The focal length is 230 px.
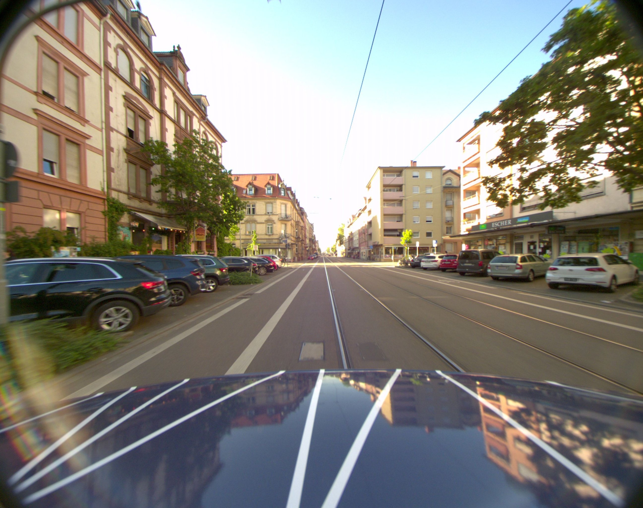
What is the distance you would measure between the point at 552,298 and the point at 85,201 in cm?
2194

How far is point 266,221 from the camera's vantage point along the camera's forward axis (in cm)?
4277

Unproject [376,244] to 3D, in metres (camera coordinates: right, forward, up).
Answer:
(10.89, 45.37, 2.35)

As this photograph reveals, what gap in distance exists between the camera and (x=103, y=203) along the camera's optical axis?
1276 centimetres

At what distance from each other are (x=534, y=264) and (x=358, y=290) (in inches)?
386

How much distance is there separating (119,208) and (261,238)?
29378 mm

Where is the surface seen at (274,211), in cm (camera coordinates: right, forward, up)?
(-911, 4279, 848)

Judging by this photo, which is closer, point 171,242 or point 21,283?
point 21,283

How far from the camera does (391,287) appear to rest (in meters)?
10.9

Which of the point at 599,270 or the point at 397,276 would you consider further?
the point at 397,276

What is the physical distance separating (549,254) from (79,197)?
1213 inches

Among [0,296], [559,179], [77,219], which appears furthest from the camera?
[77,219]

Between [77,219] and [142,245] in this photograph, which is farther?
[142,245]

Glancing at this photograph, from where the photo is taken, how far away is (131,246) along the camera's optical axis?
14.5 m

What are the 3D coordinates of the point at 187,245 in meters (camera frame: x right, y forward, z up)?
(-10.33, 17.30, 0.80)

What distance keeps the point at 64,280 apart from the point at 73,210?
9.83m

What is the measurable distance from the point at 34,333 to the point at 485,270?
1828cm

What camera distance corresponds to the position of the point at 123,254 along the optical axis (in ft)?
39.9

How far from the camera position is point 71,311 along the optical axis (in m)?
4.22

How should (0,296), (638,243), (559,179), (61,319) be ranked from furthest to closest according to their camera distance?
(638,243) → (559,179) → (61,319) → (0,296)

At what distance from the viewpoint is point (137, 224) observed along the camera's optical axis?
14657 mm

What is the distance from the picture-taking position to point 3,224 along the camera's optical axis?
8890 mm

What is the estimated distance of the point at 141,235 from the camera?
15.8 metres
